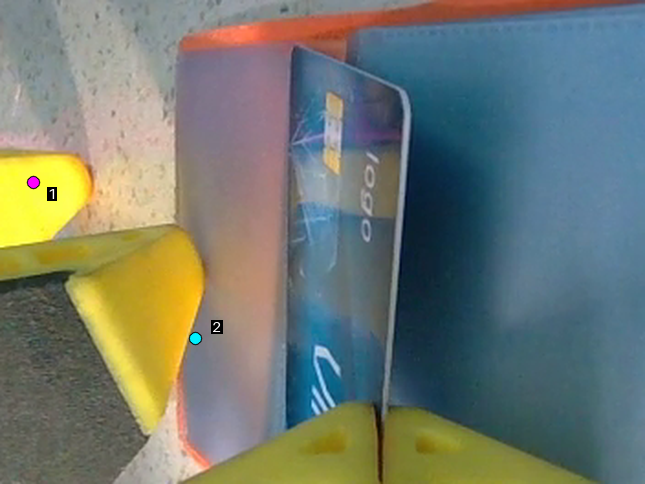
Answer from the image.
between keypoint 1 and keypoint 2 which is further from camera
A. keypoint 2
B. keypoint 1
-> B
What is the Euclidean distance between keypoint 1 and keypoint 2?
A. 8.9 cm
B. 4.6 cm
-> A
